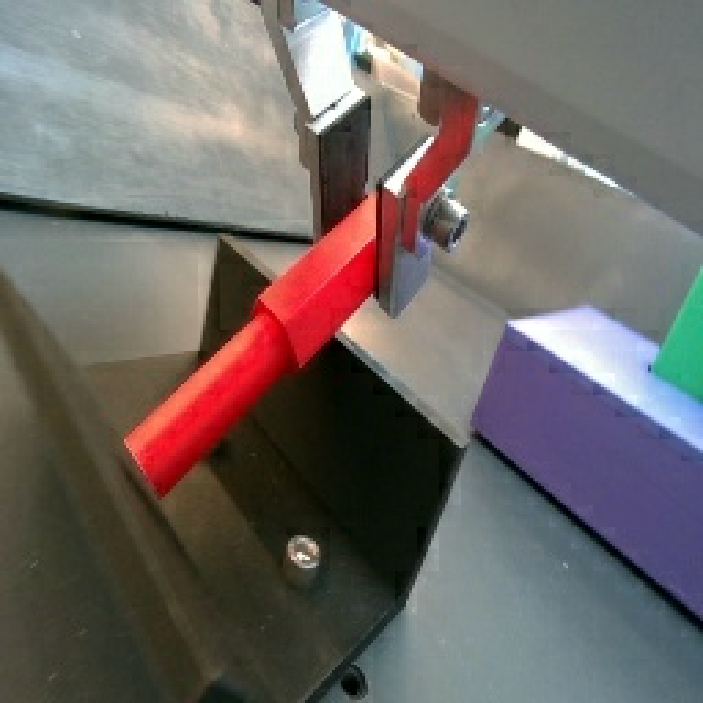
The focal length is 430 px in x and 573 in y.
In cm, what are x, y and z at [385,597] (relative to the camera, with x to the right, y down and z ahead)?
(1.3, 5.6, 12.9)

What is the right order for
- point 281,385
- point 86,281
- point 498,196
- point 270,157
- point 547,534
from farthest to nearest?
point 498,196
point 270,157
point 86,281
point 547,534
point 281,385

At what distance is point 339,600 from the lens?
121 millimetres

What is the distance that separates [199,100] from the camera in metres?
0.366

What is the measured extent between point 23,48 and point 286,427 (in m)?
0.268

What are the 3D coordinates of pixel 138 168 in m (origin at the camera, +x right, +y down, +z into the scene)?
(-0.148, -0.099, 0.308)

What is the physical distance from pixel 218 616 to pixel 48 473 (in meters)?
0.067

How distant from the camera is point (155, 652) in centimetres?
6.5

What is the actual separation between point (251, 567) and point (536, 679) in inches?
3.72

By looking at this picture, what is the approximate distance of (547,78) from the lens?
0.206 ft

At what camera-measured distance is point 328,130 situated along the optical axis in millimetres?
128

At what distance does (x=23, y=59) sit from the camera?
267 mm

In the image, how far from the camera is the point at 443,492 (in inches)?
4.61

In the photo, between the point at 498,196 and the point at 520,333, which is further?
the point at 498,196

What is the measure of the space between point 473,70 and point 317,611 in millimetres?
103

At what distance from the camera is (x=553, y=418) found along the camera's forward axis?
0.217 metres

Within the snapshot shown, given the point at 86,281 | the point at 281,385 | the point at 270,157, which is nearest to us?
the point at 281,385

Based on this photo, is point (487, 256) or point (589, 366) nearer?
point (589, 366)

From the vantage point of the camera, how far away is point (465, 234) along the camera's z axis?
0.552 meters

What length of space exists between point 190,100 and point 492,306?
1.224 ft

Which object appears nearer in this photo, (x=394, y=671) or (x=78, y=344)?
(x=394, y=671)

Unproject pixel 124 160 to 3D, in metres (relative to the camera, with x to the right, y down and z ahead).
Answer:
(-0.155, -0.101, 0.301)

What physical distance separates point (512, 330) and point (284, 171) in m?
0.279
